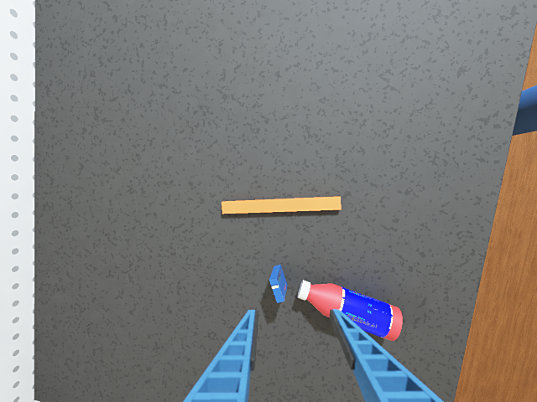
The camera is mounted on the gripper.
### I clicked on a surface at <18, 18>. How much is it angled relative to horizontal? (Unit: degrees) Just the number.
90

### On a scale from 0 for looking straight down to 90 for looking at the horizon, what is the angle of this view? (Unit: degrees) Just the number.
10

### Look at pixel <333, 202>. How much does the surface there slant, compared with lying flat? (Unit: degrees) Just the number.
1

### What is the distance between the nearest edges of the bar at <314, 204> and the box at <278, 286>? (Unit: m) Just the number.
0.098

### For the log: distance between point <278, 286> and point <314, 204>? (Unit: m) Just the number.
0.146

